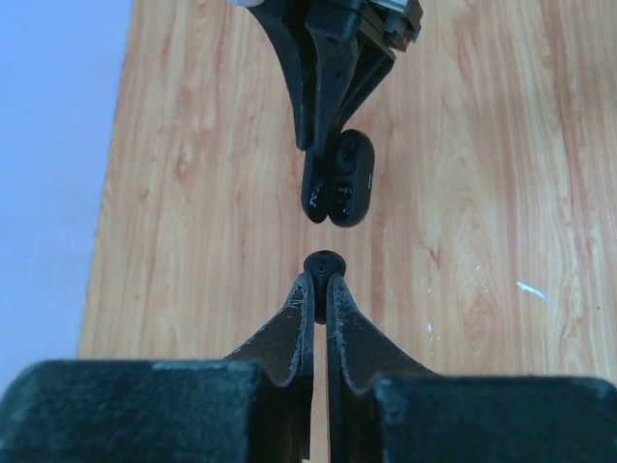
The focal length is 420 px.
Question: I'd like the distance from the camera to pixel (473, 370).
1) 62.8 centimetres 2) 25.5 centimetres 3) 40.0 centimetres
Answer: 3

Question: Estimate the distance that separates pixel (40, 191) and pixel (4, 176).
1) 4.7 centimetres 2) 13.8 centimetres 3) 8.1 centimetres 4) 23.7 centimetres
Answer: 1

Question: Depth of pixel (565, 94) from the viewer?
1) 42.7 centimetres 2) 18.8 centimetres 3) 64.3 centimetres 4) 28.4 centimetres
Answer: 1

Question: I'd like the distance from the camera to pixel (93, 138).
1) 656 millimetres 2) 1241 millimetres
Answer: 1

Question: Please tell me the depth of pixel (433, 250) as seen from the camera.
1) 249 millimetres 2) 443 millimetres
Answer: 2

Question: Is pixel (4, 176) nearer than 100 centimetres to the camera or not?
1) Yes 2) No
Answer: 1

